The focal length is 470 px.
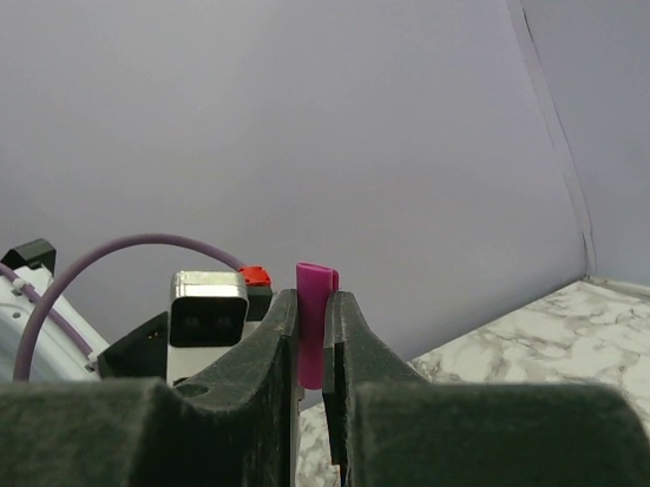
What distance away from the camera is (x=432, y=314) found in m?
0.828

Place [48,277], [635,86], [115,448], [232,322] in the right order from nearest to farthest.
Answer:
[115,448] → [232,322] → [48,277] → [635,86]

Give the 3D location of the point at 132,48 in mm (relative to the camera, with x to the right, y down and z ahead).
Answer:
(-274, -277, 663)

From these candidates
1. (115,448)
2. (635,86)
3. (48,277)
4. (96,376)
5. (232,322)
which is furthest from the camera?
(635,86)

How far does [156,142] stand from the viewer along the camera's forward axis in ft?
2.256

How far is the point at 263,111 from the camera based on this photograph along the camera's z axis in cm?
71.4

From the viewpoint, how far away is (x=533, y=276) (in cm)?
86.3

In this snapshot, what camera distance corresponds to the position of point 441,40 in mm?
759

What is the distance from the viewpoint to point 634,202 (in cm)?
72.1

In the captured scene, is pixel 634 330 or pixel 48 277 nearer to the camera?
pixel 48 277

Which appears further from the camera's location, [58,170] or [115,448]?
[58,170]

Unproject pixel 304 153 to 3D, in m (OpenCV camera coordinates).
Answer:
(-0.031, -0.142, 0.737)

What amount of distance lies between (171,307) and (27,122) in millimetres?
556

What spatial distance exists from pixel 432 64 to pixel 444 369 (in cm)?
49.8

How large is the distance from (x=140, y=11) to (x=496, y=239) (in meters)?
0.680

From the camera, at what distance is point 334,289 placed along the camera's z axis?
141 millimetres

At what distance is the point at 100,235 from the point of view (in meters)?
0.690

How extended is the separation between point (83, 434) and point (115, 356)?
0.315 metres

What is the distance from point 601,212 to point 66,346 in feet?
2.705

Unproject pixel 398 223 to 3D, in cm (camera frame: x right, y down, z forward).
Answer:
(12.5, -3.4, 78.8)

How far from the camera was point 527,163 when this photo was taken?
2.707ft

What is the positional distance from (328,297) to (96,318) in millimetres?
677

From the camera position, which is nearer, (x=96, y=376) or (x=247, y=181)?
(x=96, y=376)
